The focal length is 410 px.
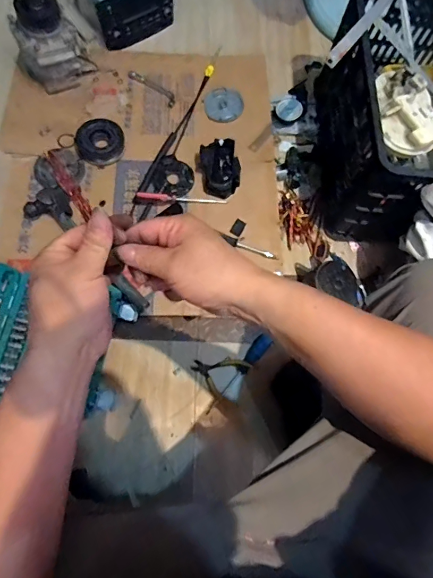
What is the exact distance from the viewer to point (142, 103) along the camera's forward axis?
98.0 centimetres

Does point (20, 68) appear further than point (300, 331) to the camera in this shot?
Yes

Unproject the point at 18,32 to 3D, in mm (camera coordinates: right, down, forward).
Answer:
(-442, -574, 879)

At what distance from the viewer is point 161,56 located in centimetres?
103.6

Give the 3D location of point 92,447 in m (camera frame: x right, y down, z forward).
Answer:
(-0.217, 0.275, 0.735)

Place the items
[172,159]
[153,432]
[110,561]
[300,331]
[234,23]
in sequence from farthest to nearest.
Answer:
[234,23], [172,159], [153,432], [110,561], [300,331]

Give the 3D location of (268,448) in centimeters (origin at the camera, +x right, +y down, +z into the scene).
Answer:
(9.6, 29.2, 76.8)

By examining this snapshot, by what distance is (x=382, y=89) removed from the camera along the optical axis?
0.782 metres

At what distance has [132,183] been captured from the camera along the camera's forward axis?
90.9 centimetres

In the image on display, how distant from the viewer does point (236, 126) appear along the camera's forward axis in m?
0.978

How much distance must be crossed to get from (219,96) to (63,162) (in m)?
0.415

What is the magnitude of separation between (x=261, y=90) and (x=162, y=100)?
25.4cm

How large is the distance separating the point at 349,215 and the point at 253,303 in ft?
2.065

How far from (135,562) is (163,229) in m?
0.314

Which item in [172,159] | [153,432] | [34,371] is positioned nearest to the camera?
[34,371]

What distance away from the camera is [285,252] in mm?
889

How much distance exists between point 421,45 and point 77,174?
898 millimetres

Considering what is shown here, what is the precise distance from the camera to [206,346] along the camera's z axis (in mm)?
811

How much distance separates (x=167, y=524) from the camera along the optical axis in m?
0.419

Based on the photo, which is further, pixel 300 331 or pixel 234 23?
pixel 234 23

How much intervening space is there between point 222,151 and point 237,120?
15.2 cm

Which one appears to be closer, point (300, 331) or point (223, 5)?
point (300, 331)

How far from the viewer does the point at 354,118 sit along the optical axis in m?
0.794
